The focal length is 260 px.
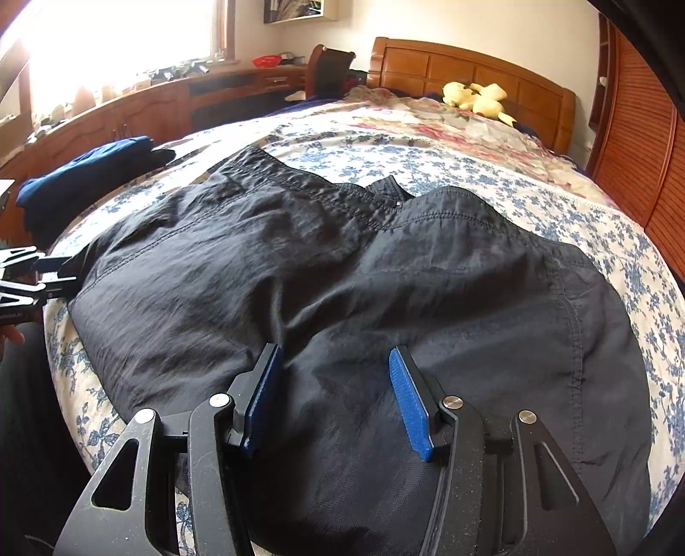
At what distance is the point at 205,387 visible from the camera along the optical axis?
10.3 centimetres

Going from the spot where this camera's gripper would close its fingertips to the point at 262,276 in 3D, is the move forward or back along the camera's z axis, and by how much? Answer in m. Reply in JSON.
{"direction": "forward", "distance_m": 0.027}

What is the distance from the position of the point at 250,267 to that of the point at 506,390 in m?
0.162

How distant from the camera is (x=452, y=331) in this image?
5.34 inches

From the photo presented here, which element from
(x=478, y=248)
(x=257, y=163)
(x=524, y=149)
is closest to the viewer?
(x=478, y=248)

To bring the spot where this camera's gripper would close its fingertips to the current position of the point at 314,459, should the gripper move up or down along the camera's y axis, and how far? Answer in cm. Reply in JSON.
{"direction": "down", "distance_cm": 3.0}

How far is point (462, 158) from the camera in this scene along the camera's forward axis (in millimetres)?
541

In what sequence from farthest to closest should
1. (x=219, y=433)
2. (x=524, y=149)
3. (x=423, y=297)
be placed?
(x=524, y=149), (x=423, y=297), (x=219, y=433)

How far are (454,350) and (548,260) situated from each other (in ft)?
0.491

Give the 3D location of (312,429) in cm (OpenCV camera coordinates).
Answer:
(-0.9, 5.8, 9.3)

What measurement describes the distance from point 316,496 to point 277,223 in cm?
19.2

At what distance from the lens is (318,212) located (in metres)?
0.237

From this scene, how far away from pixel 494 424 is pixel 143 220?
298mm

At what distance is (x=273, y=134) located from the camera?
0.542 metres

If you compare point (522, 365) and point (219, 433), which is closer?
point (219, 433)

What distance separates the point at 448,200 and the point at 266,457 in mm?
247

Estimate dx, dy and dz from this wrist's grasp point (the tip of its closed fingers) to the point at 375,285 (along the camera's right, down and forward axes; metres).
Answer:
(0.022, -0.035, 0.024)

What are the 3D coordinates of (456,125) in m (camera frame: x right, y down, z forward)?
(0.607, -0.794, 1.046)

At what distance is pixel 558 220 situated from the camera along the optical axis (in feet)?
1.189

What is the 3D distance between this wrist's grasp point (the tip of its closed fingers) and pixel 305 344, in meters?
0.017

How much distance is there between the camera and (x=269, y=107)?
1380 millimetres

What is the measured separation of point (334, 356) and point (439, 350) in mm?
54

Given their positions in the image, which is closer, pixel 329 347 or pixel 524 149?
pixel 329 347

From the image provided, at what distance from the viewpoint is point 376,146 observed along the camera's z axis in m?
0.547

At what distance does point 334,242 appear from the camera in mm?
209

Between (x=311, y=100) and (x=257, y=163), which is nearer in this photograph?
(x=257, y=163)

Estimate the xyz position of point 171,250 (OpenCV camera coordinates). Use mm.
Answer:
(-128, -26, 177)
